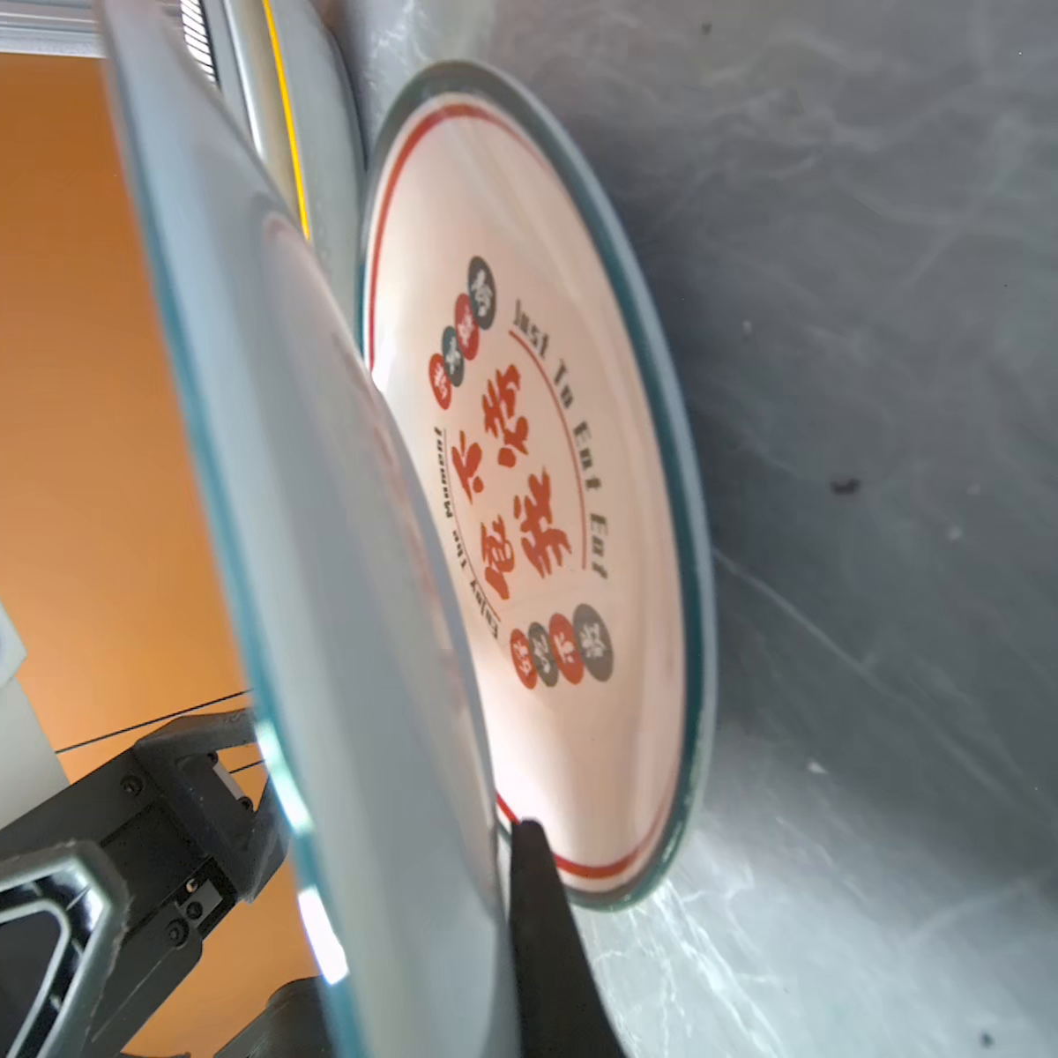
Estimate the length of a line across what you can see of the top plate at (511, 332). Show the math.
Actual size ≈ 15.4 cm
Edges: (430, 68), (667, 863)
Size in the image = √((667 − 430)² + (863 − 68)²) = 830 px
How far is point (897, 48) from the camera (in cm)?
7.0
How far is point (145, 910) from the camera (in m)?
0.196
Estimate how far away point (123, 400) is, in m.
0.580
